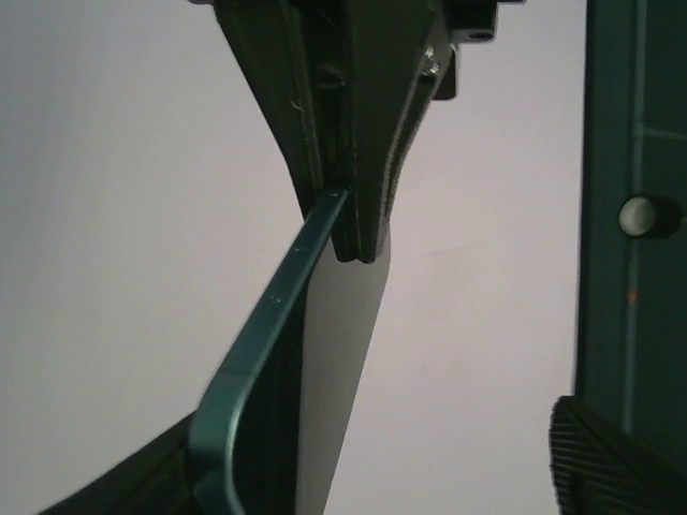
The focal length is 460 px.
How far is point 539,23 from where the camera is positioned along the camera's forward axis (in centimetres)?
63.8

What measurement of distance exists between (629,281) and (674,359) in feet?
1.397

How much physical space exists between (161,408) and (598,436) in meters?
0.508

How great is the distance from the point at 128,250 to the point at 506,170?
48.3 centimetres

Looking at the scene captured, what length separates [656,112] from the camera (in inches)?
79.83

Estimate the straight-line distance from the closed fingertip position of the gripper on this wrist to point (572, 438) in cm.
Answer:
3.4

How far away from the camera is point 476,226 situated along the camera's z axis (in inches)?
24.41

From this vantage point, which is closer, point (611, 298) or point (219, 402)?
point (219, 402)

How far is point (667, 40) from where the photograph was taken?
1989 millimetres

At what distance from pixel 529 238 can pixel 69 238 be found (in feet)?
1.856

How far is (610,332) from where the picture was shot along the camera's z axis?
2172 millimetres

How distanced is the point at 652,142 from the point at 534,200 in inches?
73.74

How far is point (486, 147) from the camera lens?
2.033 ft

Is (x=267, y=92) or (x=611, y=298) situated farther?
(x=611, y=298)

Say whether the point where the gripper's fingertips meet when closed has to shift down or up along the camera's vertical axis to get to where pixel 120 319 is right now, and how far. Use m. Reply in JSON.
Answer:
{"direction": "down", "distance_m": 0.028}

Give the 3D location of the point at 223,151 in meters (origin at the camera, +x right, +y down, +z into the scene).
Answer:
(-0.128, -0.114, 0.514)

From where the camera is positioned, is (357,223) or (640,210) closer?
(357,223)

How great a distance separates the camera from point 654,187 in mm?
2035

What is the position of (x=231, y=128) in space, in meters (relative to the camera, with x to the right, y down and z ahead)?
(-0.120, -0.140, 0.515)

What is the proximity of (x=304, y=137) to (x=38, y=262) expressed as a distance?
437 mm

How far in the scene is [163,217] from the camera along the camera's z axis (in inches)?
19.59

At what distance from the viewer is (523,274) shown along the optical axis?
2.130 feet

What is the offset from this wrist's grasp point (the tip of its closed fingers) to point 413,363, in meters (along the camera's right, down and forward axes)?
(0.082, 0.104, 0.505)

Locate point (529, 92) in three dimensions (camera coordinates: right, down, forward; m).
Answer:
(0.267, -0.236, 0.637)

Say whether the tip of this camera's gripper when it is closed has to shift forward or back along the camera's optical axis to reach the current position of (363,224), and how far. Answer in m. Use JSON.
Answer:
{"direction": "forward", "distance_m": 0.044}

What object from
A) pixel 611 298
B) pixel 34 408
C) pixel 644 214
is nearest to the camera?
pixel 34 408

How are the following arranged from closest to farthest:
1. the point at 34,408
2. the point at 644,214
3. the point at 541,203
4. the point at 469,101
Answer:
the point at 34,408
the point at 469,101
the point at 541,203
the point at 644,214
